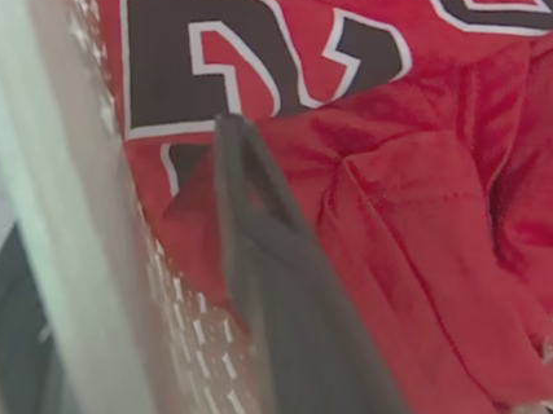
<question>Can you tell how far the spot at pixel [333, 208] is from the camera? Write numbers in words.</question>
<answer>Two hundred eight millimetres</answer>
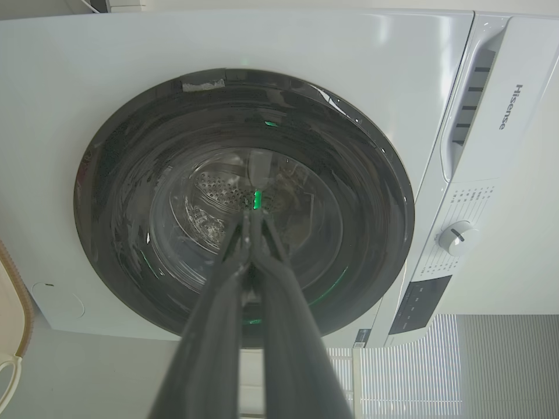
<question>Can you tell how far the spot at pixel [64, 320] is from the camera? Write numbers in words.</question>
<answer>Five hundred eighty-seven millimetres</answer>
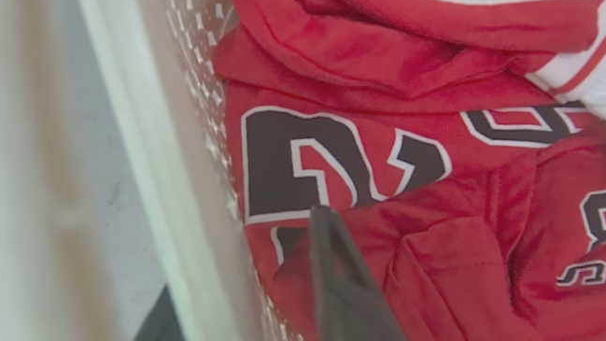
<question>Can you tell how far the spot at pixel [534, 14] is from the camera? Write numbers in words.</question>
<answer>One hundred ninety-one millimetres</answer>
